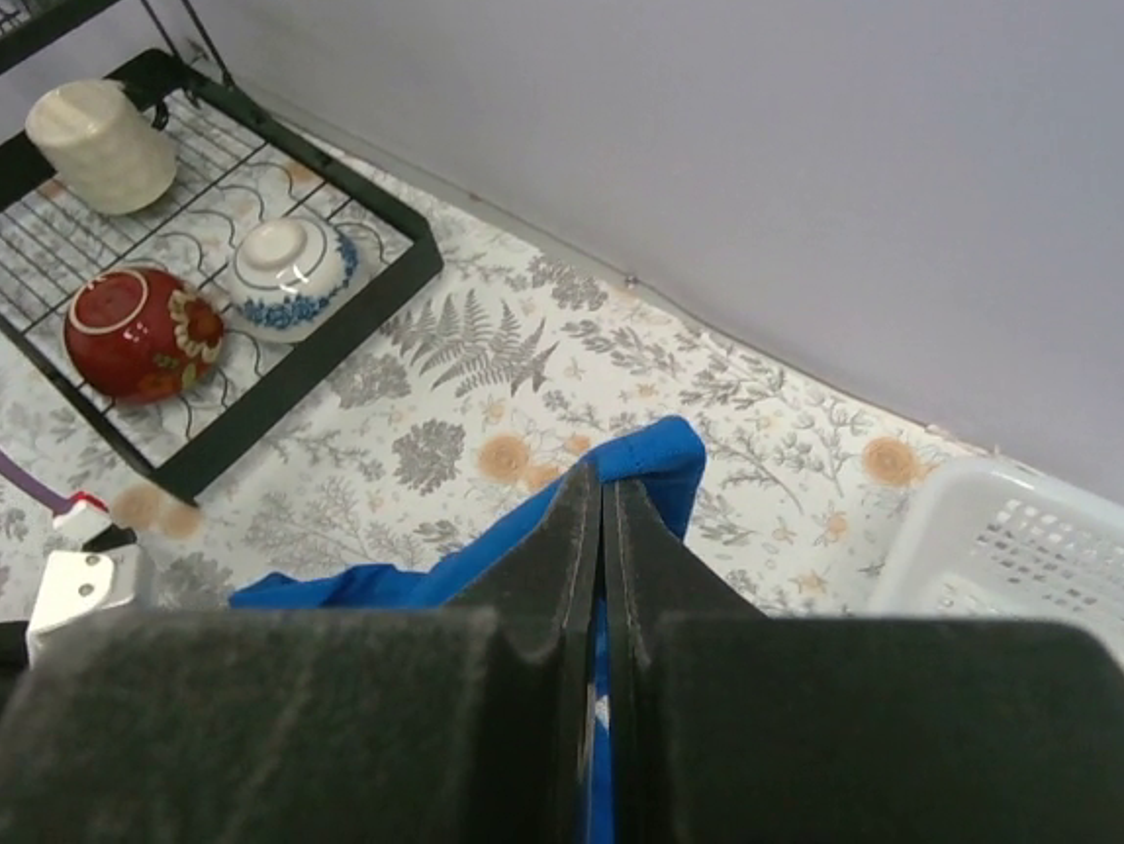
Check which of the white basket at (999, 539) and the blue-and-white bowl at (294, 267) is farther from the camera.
the blue-and-white bowl
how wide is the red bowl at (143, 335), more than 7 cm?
yes
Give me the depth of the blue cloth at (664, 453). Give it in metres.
0.14 m
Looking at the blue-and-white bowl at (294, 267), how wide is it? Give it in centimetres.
10 cm
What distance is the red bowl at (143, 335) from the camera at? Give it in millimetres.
576 mm
